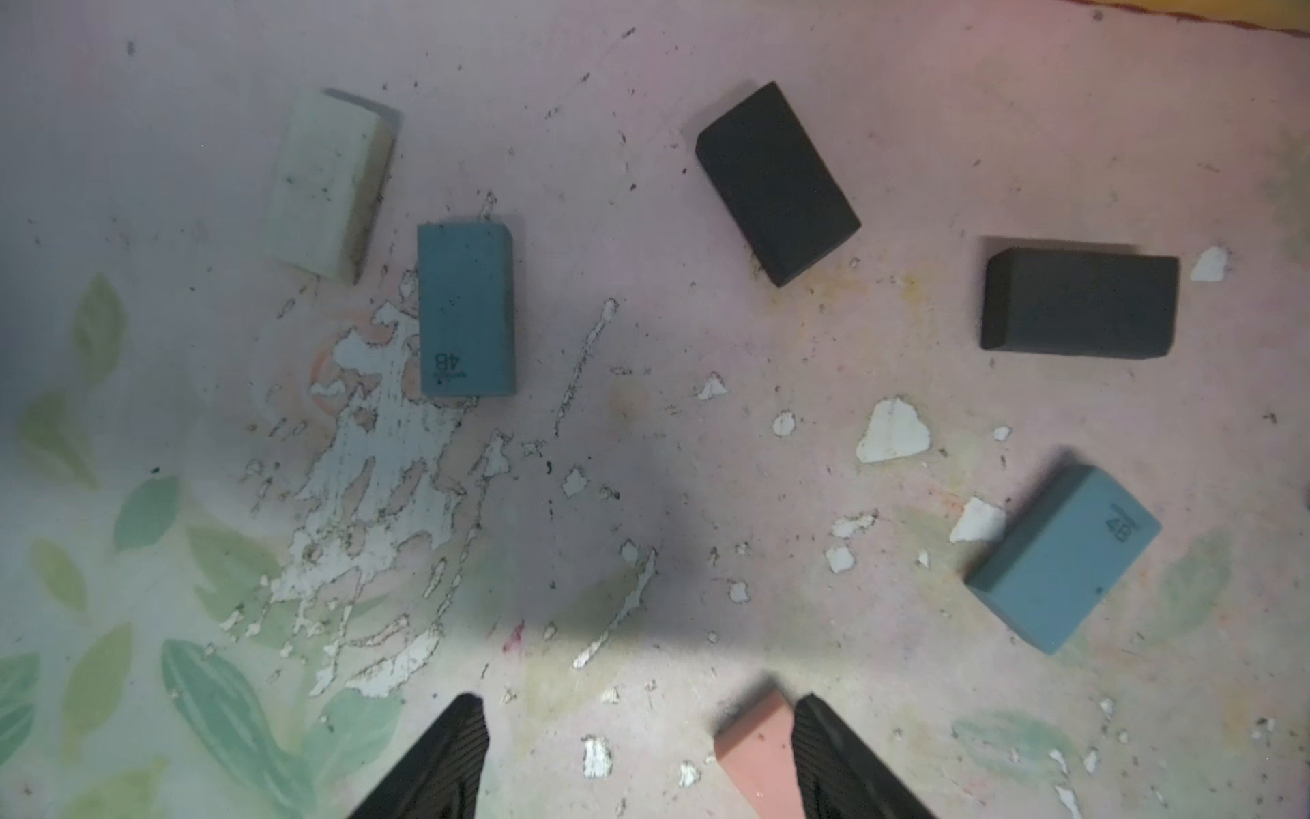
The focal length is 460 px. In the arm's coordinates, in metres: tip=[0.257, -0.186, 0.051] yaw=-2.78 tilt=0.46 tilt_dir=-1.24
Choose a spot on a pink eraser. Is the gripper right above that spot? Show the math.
Pink eraser: pixel (756, 751)
Spot straight below the gripper: (642, 612)
Gap right in the picture ≈ 0.031 m
Gap up in the picture ≈ -0.033 m
Picture right, in the arm's axes = (cos(yaw), sin(yaw)) = (cos(-2.78), sin(-2.78)) = (-0.935, -0.354)
Picture up, in the arm's axes = (-sin(yaw), cos(yaw)) = (0.354, -0.935)
Move = gap right × picture right + gap up × picture up = 0.031 × (-0.935, -0.354) + (-0.033) × (0.354, -0.935) = (-0.041, 0.020) m
Goal = tip + move = (0.257, -0.186) + (-0.041, 0.020) = (0.216, -0.166) m
Distance to move = √((-0.041)² + 0.020²) = 0.046 m
Lined up (within 0.02 m)? 0.046 ≥ 0.02, so no
